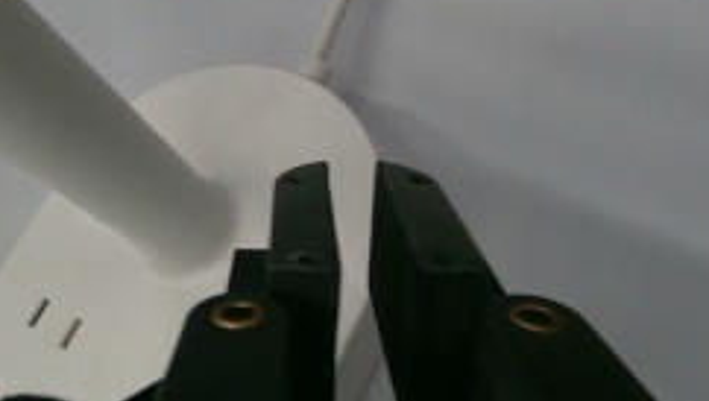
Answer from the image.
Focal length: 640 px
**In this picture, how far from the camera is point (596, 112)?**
Point (596, 112) sits 17.5cm from the camera.

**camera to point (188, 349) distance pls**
Looking through the camera, point (188, 349) is about 6.3cm away.

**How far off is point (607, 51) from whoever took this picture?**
The image puts point (607, 51) at a depth of 18.1cm.

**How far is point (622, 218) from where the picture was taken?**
In camera coordinates, point (622, 218) has a depth of 16.3cm.

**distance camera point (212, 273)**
Looking through the camera, point (212, 273) is about 14.8cm away.

